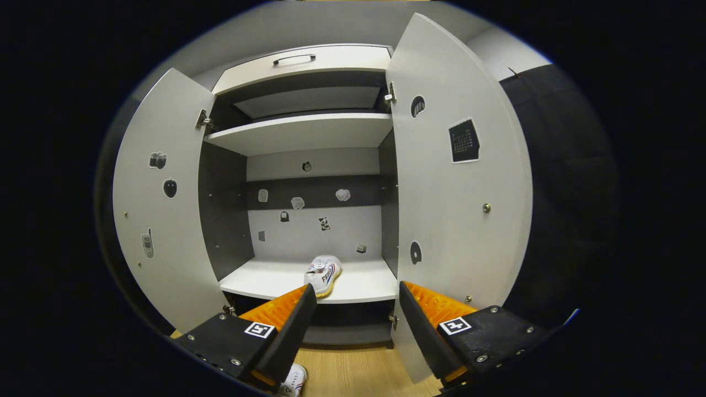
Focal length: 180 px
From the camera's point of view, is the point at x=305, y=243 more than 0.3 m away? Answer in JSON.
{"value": true}

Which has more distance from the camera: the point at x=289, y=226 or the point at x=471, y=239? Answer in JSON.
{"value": "point at x=289, y=226"}

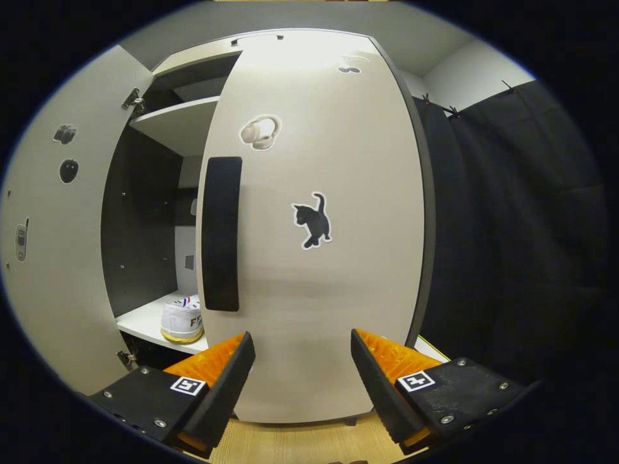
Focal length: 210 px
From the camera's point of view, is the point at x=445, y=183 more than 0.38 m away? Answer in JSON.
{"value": true}

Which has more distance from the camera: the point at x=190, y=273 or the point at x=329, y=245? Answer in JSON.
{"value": "point at x=190, y=273"}

